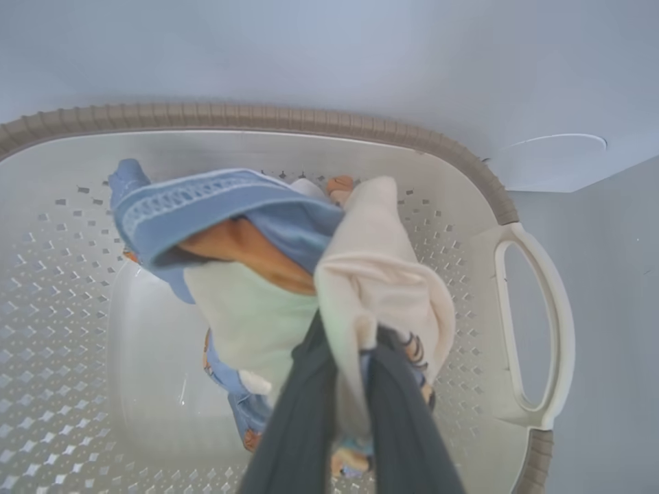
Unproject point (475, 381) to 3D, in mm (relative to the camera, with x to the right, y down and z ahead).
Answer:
(82, 77, 186)

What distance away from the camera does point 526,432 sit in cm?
15.8

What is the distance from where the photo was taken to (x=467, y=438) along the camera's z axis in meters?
0.184

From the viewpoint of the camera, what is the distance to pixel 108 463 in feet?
0.819

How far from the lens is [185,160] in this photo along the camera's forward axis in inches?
7.59

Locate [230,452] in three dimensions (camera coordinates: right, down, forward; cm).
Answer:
(-7.7, 16.2, 27.4)

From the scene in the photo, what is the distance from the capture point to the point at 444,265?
0.688 ft

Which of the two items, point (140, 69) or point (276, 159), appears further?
point (276, 159)

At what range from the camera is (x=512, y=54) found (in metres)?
0.148

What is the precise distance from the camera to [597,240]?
39.0 cm

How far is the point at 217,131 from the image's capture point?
17.8 cm

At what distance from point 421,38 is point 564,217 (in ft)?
1.166

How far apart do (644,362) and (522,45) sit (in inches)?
17.13

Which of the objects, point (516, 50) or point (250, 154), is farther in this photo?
point (250, 154)

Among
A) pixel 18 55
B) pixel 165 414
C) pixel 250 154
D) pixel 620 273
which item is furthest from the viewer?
pixel 620 273

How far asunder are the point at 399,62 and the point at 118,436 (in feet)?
1.031

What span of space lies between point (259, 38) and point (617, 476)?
511 mm
